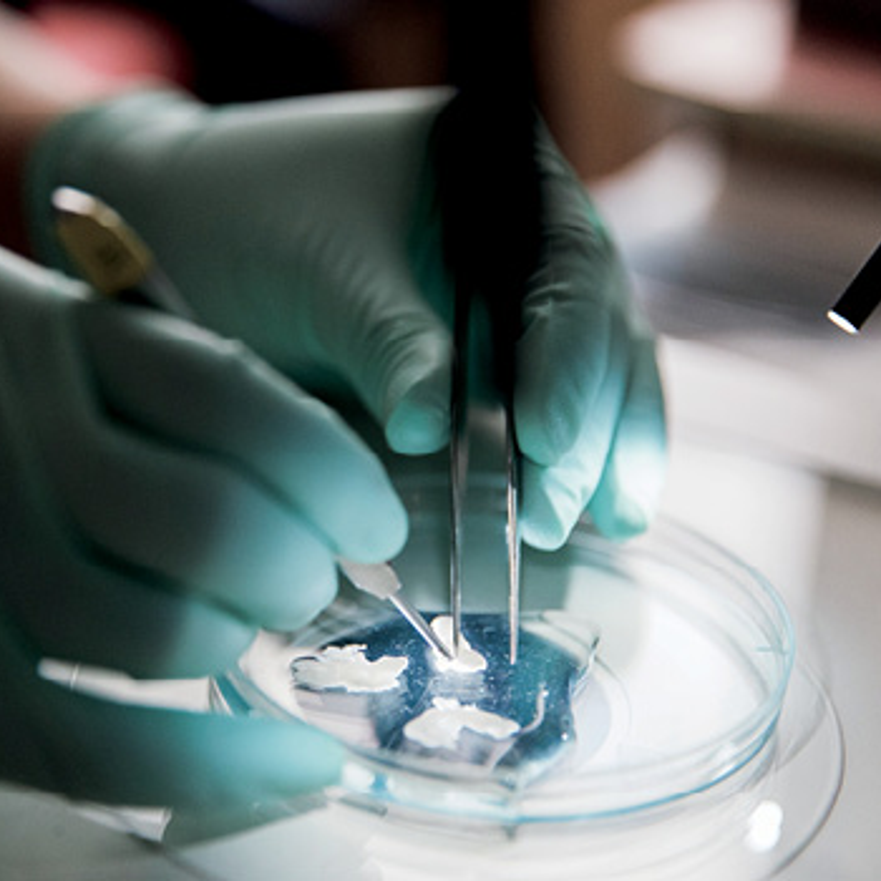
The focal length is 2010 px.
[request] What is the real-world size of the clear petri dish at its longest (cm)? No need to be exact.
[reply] Approx. 9 centimeters
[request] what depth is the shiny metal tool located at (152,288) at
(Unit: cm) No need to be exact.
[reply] Approx. 31 centimeters
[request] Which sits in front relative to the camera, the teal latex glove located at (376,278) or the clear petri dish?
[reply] The clear petri dish
